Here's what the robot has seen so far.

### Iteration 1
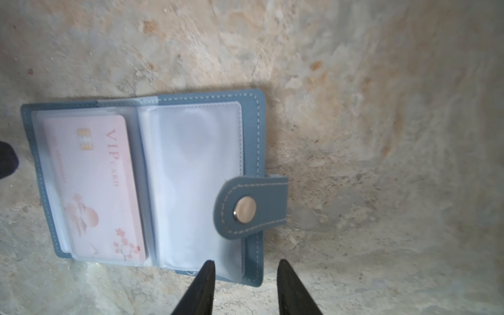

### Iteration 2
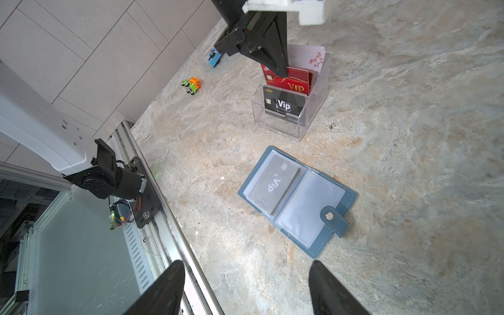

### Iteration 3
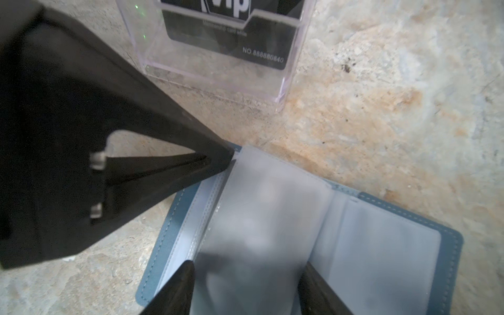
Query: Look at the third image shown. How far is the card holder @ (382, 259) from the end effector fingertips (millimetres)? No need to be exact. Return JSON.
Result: {"answer_mm": 75}
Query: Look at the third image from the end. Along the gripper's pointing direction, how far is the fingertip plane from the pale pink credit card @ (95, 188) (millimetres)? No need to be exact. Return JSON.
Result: {"answer_mm": 33}
